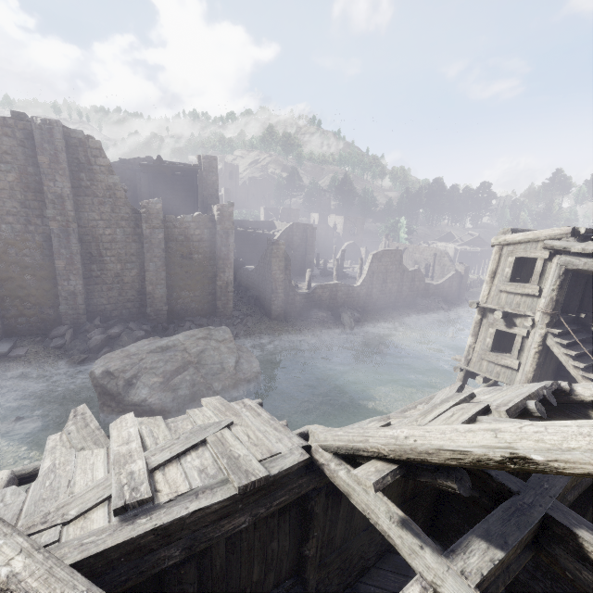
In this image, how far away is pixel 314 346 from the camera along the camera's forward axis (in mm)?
24594

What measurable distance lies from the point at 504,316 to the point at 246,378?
13042 mm

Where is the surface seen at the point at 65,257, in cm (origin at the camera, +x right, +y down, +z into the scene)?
(-1453, -248, 1864)

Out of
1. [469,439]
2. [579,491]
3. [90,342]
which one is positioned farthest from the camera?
[90,342]

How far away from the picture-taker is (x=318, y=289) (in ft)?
96.1

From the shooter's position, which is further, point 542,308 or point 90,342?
point 90,342

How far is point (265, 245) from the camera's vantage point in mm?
46750

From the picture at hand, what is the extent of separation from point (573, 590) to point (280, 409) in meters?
12.2

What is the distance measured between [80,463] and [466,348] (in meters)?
13.3

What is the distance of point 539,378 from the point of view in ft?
35.5

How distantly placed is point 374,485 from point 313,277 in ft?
113

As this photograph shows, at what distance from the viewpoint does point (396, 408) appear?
1745 cm

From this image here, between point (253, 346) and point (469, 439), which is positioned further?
point (253, 346)

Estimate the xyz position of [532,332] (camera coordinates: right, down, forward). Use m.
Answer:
(8.29, 1.25, 10.43)

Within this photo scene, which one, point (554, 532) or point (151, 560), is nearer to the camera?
point (151, 560)

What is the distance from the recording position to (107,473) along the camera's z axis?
4734 millimetres

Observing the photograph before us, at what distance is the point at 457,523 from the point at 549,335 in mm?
6690

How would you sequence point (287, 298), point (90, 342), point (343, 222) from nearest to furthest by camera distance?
1. point (90, 342)
2. point (287, 298)
3. point (343, 222)

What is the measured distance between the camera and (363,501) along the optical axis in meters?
4.34

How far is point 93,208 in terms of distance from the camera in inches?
748

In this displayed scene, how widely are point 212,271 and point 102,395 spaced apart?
12131mm

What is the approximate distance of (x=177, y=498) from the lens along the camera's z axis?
13.8 ft

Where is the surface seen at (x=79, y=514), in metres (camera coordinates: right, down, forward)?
(-2.82, 2.83, 3.85)
